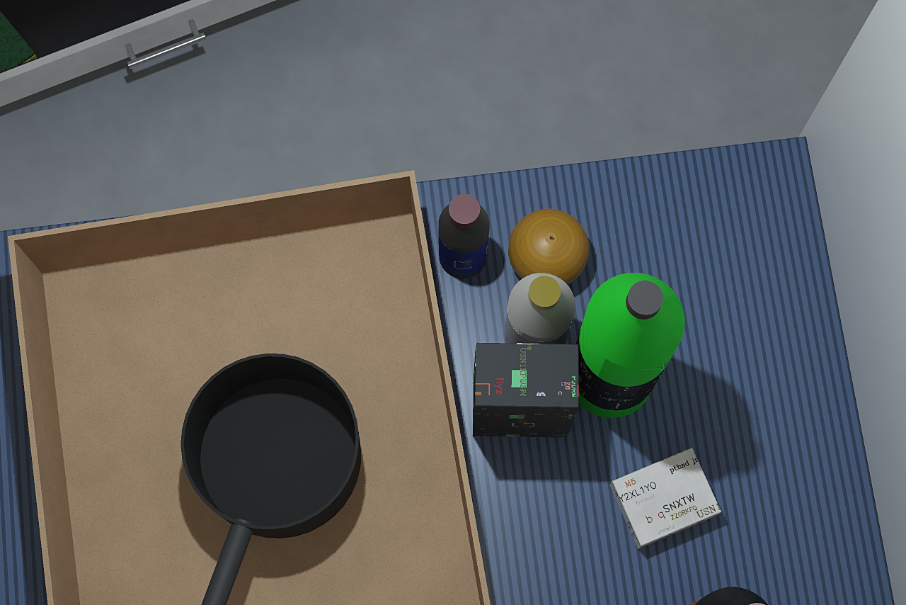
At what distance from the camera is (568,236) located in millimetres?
1661

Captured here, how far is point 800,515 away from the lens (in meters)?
1.665

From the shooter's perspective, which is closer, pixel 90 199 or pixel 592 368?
pixel 592 368

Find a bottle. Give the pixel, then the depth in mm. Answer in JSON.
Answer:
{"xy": [463, 237], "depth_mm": 1606}

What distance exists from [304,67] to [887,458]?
1235 millimetres

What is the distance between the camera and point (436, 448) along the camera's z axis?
1678mm

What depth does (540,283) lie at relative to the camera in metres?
1.550

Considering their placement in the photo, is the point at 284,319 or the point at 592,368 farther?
the point at 284,319

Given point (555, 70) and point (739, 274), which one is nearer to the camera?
point (739, 274)

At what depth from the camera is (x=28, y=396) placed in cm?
157.2

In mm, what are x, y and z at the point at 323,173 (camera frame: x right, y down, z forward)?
(-193, -193, 2487)

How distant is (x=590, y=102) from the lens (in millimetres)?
2516

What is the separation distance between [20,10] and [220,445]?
1.028 meters

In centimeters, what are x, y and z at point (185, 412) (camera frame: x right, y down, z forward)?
(-27.2, 11.2, 168.7)

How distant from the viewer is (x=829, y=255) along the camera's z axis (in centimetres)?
173.2

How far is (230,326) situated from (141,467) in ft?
0.555

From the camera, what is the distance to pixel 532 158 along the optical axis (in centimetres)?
249.3

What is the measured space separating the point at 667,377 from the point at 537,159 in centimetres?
84.9
